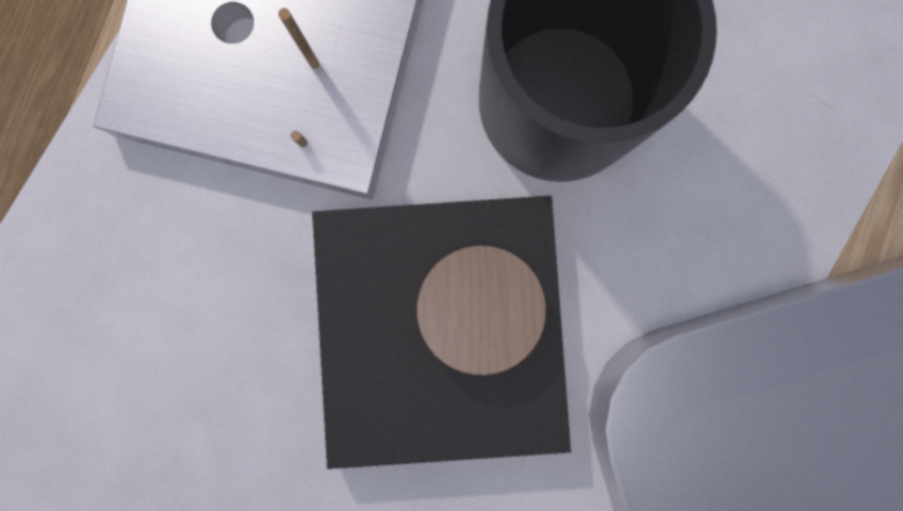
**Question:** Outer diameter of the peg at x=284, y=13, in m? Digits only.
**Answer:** 0.005

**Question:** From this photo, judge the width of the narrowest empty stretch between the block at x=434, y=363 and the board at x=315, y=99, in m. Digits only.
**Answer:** 0.006

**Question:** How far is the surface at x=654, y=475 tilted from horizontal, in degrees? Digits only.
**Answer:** 0

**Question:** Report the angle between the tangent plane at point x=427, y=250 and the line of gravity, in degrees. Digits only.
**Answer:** 90

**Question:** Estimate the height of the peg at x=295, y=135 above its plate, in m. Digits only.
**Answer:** 0.015

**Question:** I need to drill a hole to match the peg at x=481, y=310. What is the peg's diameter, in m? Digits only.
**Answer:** 0.052

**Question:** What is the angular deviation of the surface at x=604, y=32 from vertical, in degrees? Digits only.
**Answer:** 1

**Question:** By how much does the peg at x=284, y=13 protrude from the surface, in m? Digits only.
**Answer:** 0.055

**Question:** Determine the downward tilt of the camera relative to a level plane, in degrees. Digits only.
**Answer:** 87

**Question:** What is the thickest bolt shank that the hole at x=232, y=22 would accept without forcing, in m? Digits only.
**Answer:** 0.019

